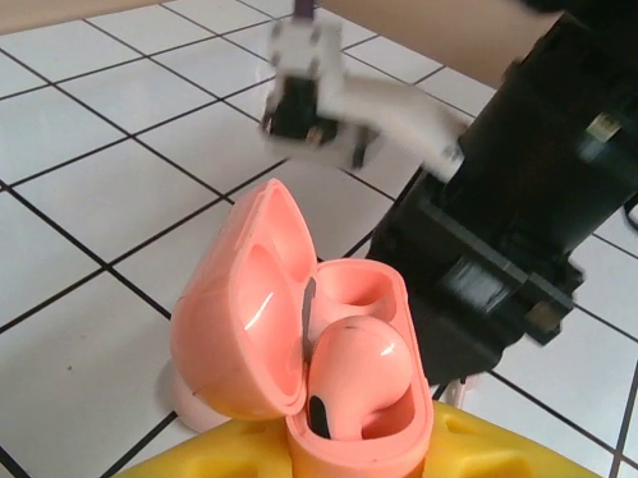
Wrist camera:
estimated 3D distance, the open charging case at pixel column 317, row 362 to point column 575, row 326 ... 0.325m
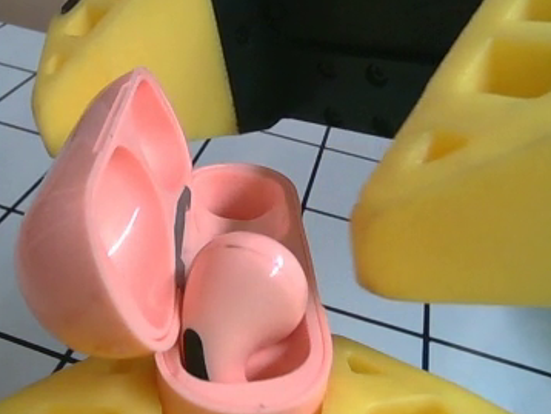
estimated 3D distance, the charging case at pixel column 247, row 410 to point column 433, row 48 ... 0.107m
